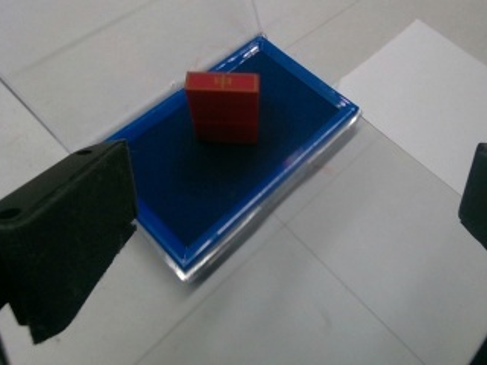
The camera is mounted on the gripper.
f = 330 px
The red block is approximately 3 centimeters in width.
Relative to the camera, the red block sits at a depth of 15 centimeters.
